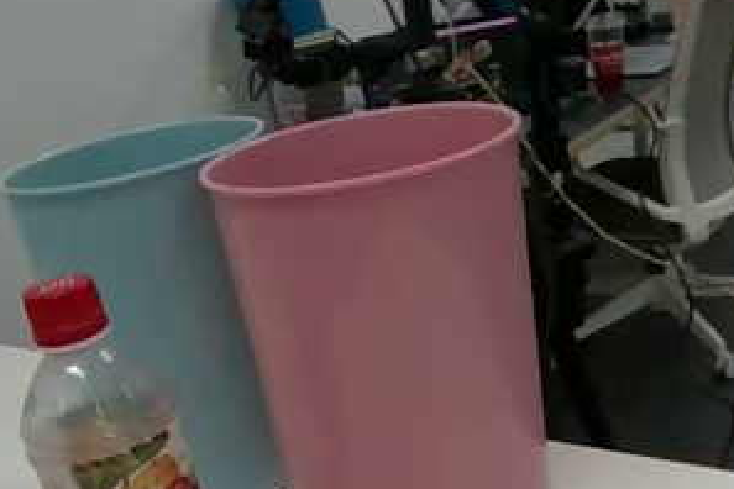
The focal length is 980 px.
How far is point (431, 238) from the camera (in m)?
0.44
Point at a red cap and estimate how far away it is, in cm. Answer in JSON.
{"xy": [65, 312], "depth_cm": 39.6}
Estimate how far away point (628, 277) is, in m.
2.93
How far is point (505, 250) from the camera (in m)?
0.47
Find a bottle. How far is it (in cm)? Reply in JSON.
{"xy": [119, 482], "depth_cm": 40.8}
